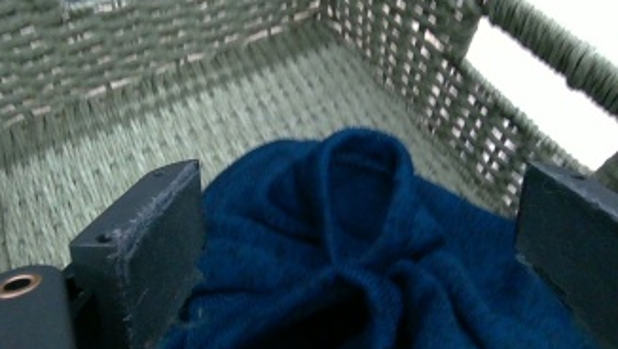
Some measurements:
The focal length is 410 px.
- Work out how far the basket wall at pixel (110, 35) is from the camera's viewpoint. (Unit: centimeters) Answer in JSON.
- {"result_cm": 26.5}
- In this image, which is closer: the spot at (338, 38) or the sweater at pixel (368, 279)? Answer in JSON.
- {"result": "sweater at pixel (368, 279)"}
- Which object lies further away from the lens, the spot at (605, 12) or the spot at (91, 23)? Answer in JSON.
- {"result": "spot at (605, 12)"}
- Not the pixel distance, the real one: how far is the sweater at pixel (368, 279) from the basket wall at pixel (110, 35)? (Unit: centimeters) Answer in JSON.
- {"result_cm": 22.4}
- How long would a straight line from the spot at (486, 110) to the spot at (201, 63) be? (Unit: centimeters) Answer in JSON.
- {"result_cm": 20.4}
